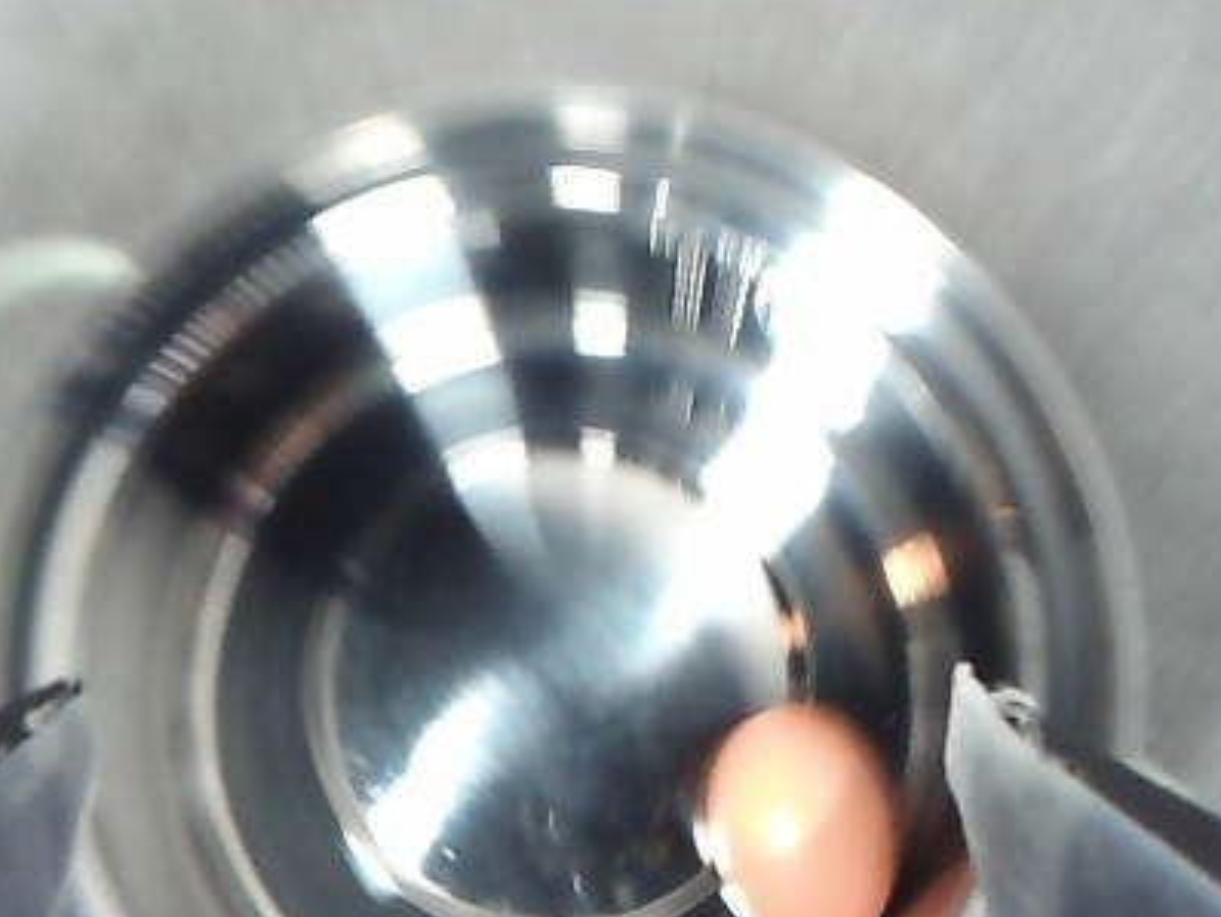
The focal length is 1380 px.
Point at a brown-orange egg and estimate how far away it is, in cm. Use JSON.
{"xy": [802, 832], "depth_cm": 31.1}
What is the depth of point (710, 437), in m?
0.353
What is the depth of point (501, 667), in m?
0.376
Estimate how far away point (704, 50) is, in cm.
44.5
